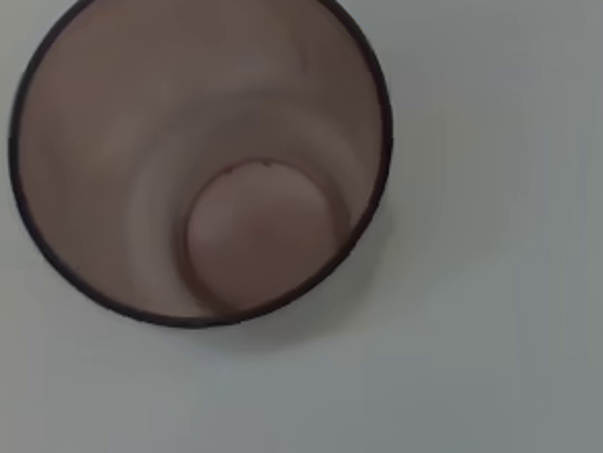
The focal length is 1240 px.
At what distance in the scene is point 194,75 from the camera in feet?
0.896

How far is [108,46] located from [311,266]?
0.091 metres

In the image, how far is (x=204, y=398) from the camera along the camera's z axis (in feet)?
1.019

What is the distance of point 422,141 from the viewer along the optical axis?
321 millimetres

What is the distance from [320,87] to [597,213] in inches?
3.48

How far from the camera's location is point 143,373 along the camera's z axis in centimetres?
31.3

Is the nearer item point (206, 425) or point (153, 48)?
point (153, 48)

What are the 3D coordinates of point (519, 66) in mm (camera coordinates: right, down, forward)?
(57, -42, 324)

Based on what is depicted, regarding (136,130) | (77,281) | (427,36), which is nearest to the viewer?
(77,281)

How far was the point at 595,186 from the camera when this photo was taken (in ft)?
1.033

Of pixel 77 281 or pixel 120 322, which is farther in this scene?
pixel 120 322

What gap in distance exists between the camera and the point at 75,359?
0.315 meters

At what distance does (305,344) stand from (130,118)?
7.5 cm

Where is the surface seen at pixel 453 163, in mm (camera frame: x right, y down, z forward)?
(39, -16, 319)

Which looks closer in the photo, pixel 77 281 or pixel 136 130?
pixel 77 281

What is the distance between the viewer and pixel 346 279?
12.40 inches

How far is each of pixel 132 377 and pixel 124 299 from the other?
82 millimetres

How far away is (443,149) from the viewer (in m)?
0.321

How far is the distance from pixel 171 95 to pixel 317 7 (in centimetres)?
5.3

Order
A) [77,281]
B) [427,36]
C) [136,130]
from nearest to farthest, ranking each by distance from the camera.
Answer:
1. [77,281]
2. [136,130]
3. [427,36]

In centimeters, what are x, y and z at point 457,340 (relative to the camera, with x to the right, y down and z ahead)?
(3.9, 2.8, 30.9)

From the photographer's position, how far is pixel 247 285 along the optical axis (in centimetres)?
31.7

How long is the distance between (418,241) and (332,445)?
0.055m
